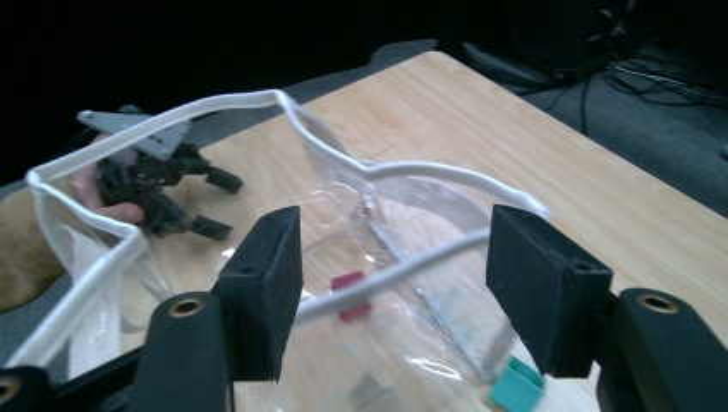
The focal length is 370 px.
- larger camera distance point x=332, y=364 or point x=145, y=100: point x=145, y=100
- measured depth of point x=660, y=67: 167 centimeters
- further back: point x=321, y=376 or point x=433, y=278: point x=433, y=278
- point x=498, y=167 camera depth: 46 centimeters
